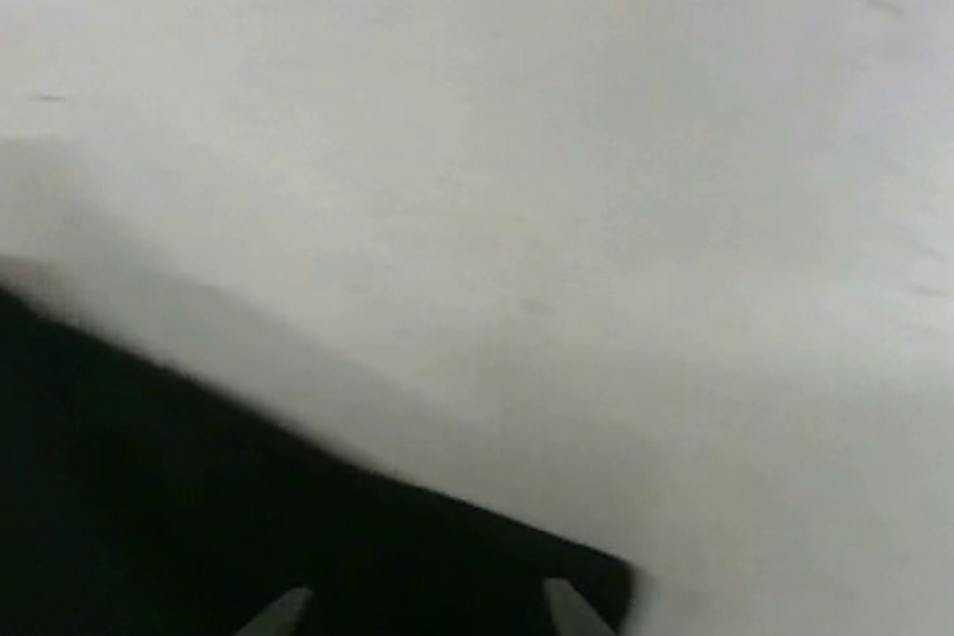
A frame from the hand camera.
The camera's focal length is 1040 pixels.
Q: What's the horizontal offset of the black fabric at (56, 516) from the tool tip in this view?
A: 3.4 inches to the left.
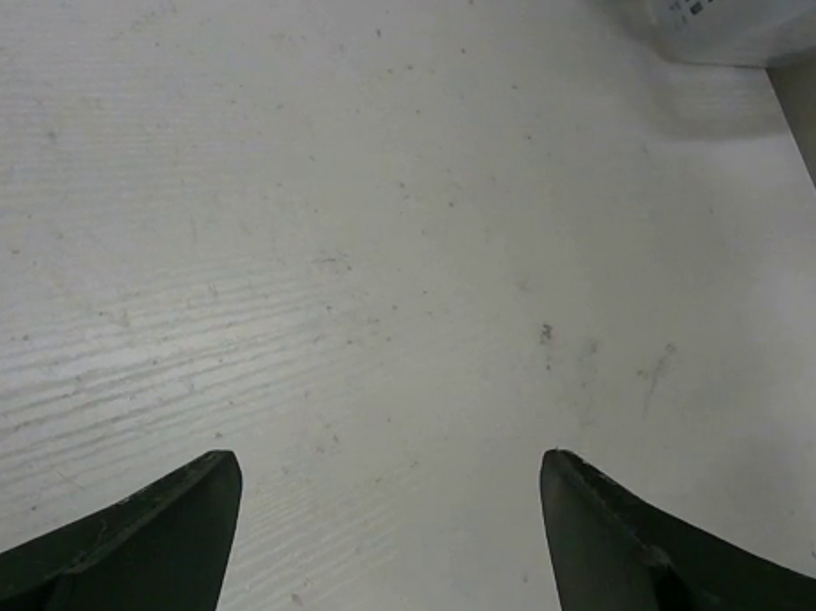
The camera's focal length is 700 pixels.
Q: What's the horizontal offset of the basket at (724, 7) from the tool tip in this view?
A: 7.9 inches to the right.
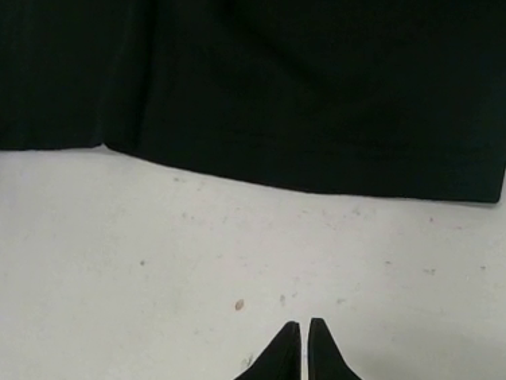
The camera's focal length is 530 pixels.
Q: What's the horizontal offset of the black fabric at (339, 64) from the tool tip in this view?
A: 0.5 inches to the right.
